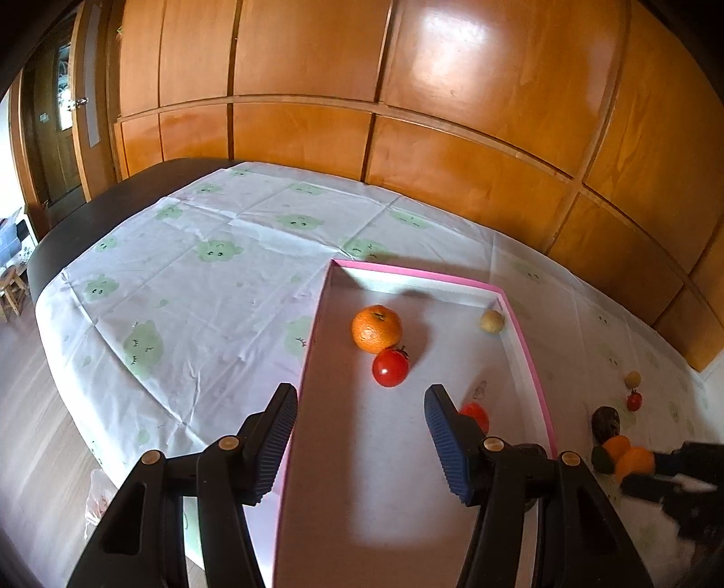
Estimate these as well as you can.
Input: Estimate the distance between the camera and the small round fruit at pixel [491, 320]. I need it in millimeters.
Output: 250 mm
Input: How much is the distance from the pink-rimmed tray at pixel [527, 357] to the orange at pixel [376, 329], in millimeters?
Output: 138 mm
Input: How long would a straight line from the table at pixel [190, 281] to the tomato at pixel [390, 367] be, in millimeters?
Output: 226 mm
